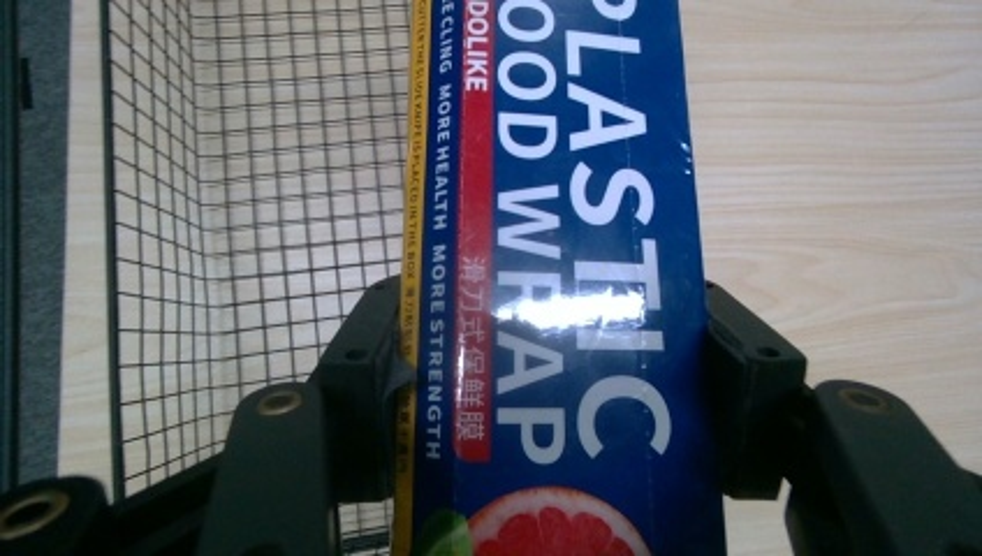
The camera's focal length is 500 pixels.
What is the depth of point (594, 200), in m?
0.09
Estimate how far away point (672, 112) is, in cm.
9.2
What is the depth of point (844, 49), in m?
0.31
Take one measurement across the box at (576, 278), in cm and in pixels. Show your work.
Physical size ≈ 5.0 cm
Endpoints: (404, 278), (702, 278)
Size in pixels = 702 − 404 = 298 px
